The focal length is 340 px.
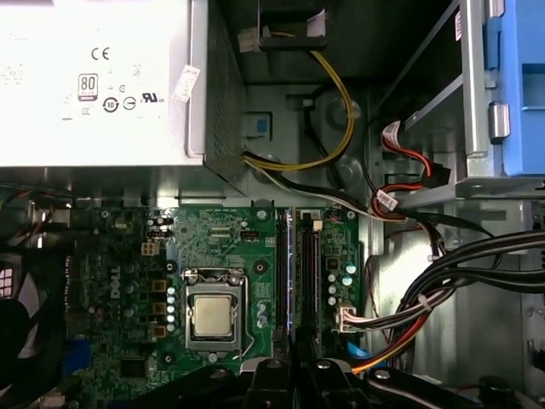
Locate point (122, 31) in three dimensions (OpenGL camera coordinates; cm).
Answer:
(-6.4, 7.6, -14.4)

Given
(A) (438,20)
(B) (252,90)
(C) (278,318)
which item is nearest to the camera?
(A) (438,20)

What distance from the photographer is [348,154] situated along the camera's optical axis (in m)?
0.29

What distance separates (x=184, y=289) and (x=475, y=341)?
249 mm

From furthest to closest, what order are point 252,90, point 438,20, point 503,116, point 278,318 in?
point 252,90 → point 278,318 → point 438,20 → point 503,116

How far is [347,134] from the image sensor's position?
0.24 meters

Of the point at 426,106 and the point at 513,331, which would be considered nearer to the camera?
the point at 426,106

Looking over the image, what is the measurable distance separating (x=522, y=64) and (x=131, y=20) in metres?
0.16

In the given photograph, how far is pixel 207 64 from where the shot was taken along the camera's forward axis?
14.2 cm

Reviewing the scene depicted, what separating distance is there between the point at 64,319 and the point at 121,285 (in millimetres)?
53

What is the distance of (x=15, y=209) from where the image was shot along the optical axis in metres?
0.22

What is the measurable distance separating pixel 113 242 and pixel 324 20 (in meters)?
0.23

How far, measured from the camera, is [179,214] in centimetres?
28.2

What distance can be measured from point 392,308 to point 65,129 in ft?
0.87

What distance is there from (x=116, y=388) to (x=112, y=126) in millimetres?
233

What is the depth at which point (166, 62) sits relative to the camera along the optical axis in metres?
0.14

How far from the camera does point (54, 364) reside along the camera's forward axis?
0.22 meters

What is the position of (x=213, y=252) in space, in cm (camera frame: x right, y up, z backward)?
(-4.8, -3.6, -27.8)

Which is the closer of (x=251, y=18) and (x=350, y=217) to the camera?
(x=251, y=18)

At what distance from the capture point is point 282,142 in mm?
292

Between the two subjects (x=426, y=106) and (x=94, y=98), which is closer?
(x=94, y=98)

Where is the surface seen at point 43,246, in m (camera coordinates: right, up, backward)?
(-0.162, -0.027, -0.237)

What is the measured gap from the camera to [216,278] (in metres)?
0.28
